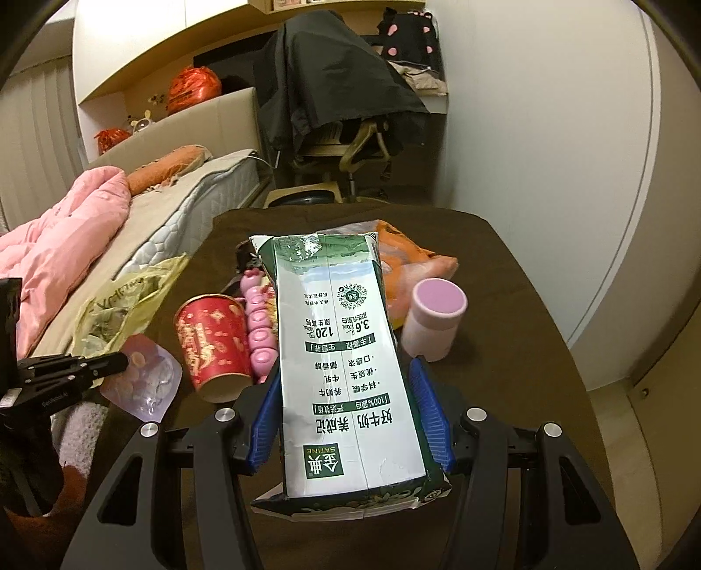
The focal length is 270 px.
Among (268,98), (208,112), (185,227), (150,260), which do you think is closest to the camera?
(150,260)

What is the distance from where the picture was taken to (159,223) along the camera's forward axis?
548mm

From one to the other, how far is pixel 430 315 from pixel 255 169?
120.4 centimetres

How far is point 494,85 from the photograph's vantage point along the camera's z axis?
56.7 centimetres

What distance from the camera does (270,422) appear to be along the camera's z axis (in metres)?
0.082

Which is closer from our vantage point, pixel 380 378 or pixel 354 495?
pixel 354 495

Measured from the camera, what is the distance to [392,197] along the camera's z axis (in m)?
1.652

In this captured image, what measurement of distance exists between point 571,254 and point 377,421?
1.881 ft

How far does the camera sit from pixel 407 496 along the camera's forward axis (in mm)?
76

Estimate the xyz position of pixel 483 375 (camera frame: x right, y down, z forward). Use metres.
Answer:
(0.130, 0.080, 0.237)

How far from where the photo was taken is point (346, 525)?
14.1cm

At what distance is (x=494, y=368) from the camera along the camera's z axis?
0.791ft

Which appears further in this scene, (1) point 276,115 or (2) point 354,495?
(1) point 276,115

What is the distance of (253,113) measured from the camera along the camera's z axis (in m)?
1.028

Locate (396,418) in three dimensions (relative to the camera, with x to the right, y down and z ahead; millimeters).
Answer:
(17, 46, 92)

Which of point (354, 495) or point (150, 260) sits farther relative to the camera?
point (150, 260)

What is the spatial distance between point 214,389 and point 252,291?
0.405 feet

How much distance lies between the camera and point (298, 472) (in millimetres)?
78

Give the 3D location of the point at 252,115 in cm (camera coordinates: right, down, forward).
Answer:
(-47.6, -85.9, 102.9)

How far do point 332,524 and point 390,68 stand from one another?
1.180 m

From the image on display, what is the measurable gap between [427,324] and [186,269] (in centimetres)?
35.6

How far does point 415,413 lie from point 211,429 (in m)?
0.071

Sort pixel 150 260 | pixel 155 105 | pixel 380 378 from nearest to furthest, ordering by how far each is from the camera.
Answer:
pixel 380 378
pixel 150 260
pixel 155 105
